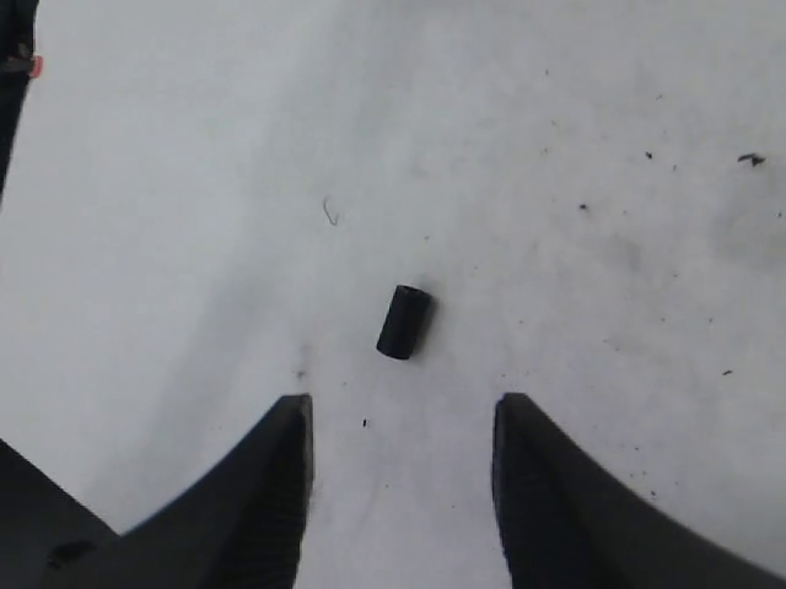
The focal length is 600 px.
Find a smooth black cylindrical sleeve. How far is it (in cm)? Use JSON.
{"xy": [402, 322], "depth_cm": 28.9}
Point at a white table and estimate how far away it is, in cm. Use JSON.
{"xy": [186, 184], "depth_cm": 41.8}
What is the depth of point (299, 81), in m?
0.365
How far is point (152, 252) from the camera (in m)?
0.432
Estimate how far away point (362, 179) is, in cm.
32.9
